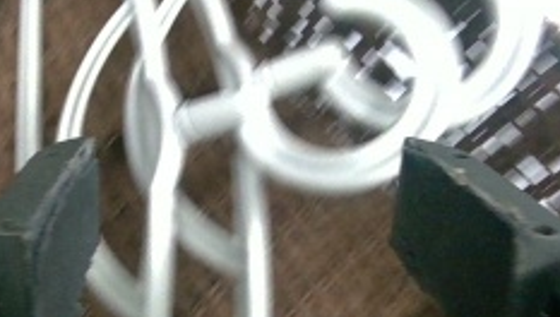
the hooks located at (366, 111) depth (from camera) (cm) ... 16.9
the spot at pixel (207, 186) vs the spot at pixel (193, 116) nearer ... spot at pixel (193, 116)
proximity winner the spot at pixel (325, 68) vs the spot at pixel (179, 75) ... spot at pixel (325, 68)
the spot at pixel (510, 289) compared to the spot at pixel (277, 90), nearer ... spot at pixel (510, 289)
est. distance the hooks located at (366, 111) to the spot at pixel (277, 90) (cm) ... 2.9
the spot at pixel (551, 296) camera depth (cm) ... 7.6
